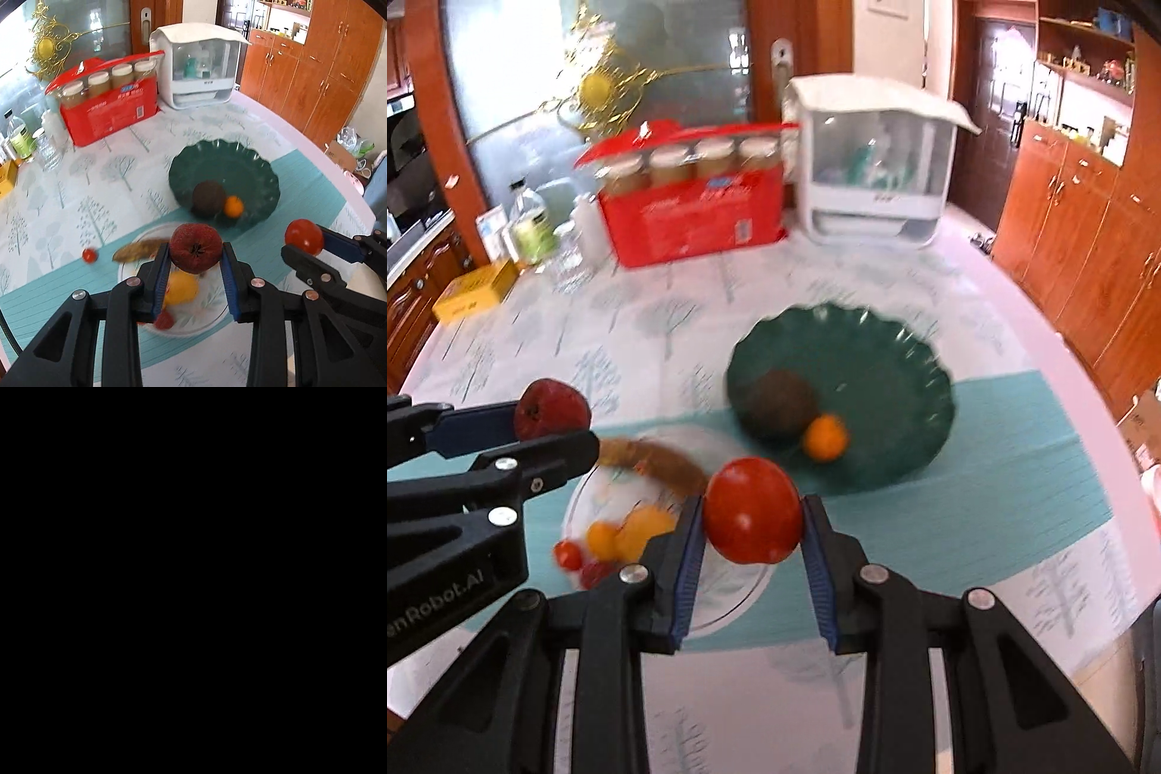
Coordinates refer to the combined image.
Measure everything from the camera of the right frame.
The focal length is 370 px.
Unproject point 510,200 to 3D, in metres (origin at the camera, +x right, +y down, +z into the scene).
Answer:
(-0.556, -0.418, 0.556)

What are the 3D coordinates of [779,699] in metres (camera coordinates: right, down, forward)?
(0.008, 0.233, 0.198)

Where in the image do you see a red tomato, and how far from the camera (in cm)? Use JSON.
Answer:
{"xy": [752, 510], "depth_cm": 10.3}

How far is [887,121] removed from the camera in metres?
0.439

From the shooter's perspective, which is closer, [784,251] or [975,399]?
[975,399]

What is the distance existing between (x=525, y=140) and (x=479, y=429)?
0.745 m

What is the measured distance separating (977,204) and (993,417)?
301.7 centimetres

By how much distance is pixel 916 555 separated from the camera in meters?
0.273

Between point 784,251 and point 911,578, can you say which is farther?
point 784,251

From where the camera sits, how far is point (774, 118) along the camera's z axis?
570 mm

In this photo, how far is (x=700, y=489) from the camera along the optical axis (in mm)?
290

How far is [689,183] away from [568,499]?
1.461 feet

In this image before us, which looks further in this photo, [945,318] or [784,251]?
[784,251]

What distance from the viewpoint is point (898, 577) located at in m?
0.074

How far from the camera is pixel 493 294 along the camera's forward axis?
1.689 feet

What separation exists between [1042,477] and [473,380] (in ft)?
2.493

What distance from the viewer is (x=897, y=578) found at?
0.242 feet

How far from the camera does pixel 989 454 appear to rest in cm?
33.5
